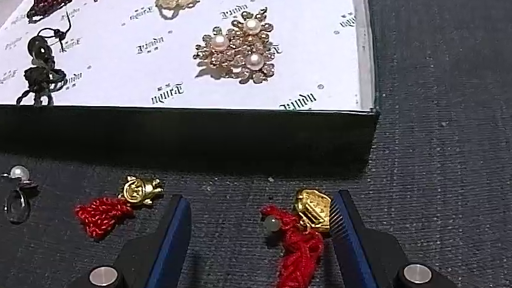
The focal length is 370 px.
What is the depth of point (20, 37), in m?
0.267
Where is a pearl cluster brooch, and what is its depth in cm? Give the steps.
Location: (240, 51)
Opposite edges: (196, 48), (272, 45)
Size in the image = sqrt((272 - 196)^2 + (48 - 45)^2) = 76 px
Actual size: about 4.1 cm
Distance = focal length * actual size / size in the image = 370 * 4.1 / 76 = 20.0 cm
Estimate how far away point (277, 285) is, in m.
0.126
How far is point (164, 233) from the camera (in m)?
0.096
